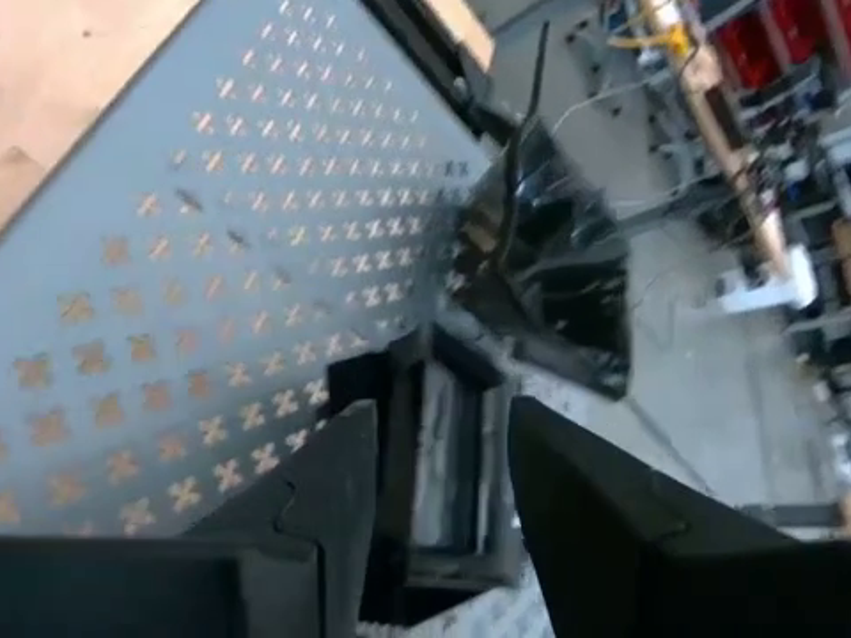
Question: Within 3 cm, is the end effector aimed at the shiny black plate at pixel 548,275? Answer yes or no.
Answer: no

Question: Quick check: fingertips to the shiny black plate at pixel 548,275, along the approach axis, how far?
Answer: 14.1 cm

